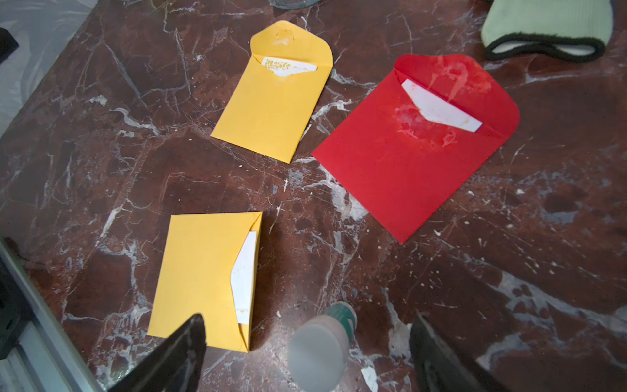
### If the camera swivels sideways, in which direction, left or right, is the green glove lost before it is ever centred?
left

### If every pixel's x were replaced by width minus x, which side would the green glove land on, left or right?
left

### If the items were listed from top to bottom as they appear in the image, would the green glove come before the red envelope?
yes

